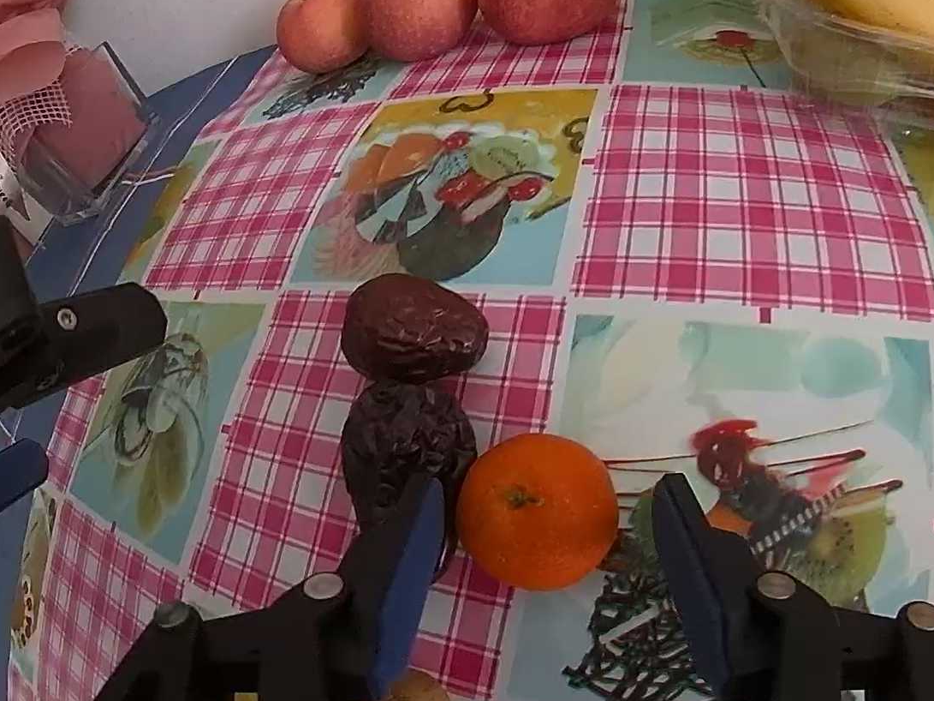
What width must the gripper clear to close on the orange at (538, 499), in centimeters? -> 3.8 cm
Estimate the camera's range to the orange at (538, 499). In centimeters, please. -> 11.3 cm
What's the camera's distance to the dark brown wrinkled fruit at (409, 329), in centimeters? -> 14.5 cm
